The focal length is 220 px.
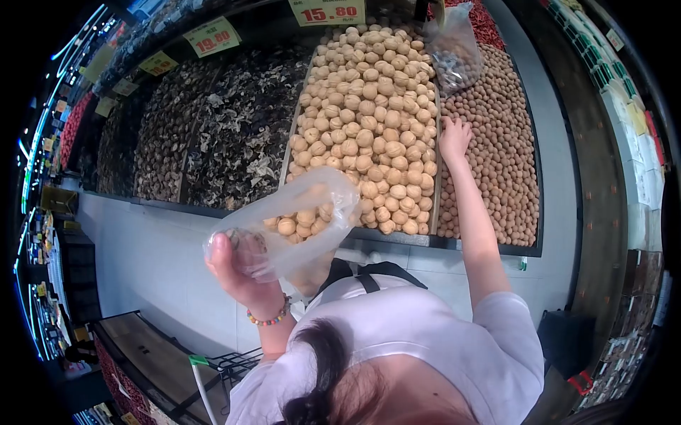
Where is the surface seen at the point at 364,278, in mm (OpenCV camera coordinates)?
(45, 131, 478)

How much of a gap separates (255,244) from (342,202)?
0.593ft

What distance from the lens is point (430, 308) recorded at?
0.245 meters

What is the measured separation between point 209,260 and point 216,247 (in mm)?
21

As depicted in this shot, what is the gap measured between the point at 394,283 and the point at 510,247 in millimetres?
365

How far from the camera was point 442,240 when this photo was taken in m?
0.512

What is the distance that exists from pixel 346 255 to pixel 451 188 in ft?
3.173

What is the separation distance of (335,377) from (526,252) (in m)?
0.631

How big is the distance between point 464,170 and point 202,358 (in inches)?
38.40

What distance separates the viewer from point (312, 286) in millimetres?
398

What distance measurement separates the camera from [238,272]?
19.2 cm

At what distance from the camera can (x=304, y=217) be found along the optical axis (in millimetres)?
394

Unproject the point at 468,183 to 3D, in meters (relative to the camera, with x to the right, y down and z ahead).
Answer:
(0.256, -0.074, 0.392)

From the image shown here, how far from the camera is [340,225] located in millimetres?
332

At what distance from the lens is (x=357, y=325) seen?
242 millimetres

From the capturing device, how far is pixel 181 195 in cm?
61.2

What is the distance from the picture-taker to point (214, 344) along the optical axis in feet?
4.301

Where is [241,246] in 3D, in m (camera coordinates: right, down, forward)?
(-0.099, 0.026, 0.194)

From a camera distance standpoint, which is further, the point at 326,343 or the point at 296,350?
the point at 296,350
